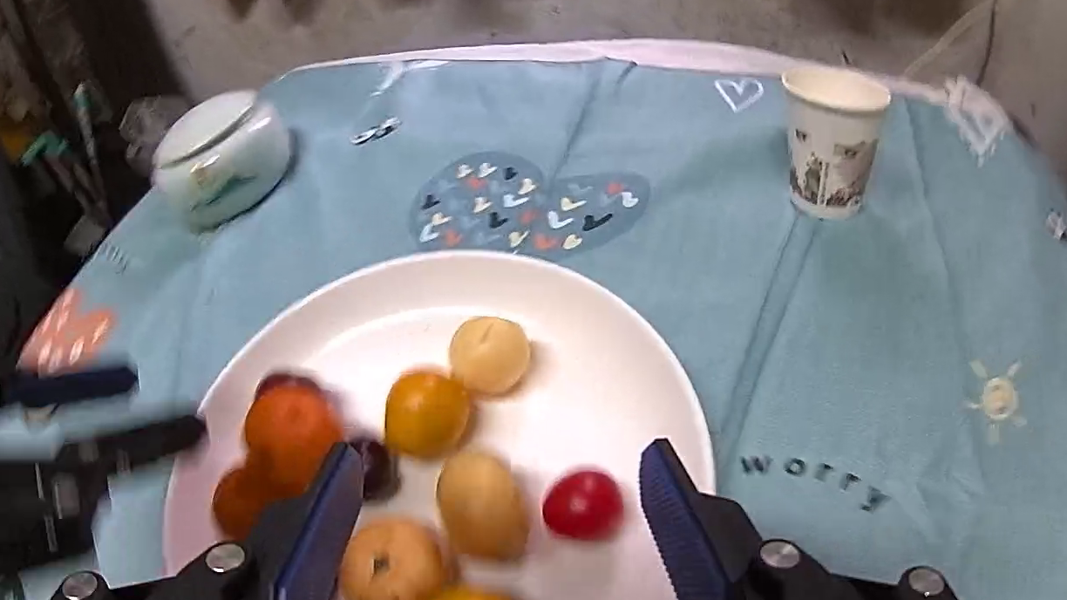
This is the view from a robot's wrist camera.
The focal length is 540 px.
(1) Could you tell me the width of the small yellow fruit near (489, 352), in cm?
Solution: 3.6 centimetres
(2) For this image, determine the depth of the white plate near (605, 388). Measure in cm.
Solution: 23.9 centimetres
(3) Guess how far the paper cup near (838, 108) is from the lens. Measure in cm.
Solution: 24.1 centimetres
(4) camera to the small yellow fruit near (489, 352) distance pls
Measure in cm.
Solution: 24.1 centimetres
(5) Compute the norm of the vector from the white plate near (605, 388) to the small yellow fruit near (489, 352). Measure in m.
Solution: 0.055 metres
